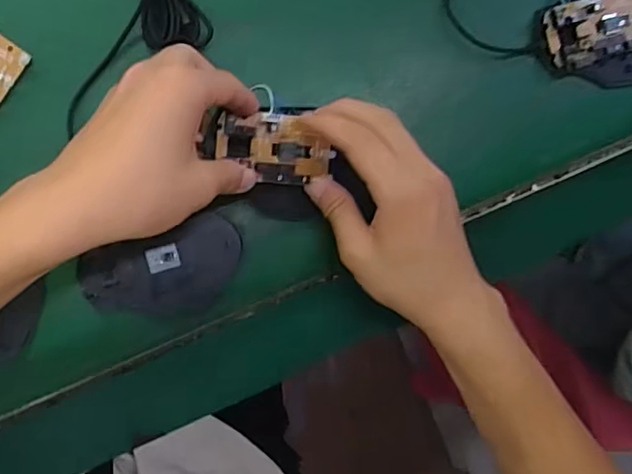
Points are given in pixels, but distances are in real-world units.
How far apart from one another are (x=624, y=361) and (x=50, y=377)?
604 mm

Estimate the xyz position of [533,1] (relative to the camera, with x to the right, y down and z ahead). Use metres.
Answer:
(0.157, -0.175, 0.450)

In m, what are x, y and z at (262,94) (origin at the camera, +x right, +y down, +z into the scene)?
(-0.037, -0.093, 0.363)

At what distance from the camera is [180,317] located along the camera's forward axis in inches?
14.71

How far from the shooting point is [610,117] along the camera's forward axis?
46.5 cm

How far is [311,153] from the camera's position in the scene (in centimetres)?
38.0

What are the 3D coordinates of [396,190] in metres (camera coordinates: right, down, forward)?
(0.042, -0.026, 0.325)

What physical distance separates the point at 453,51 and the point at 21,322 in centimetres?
36.6

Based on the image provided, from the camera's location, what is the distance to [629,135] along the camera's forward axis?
0.47 metres

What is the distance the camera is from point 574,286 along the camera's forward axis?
2.251ft

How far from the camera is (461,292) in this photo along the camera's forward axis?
0.35m

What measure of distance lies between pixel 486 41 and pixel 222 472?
410mm

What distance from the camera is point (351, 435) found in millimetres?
1180

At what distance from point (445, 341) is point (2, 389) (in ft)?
0.95

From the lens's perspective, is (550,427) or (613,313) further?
(613,313)

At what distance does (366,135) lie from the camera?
32.8 cm

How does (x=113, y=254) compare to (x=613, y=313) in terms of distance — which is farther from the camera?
(x=613, y=313)

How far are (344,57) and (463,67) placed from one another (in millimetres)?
89

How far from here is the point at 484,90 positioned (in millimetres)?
448

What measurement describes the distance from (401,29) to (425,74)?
3.8 centimetres
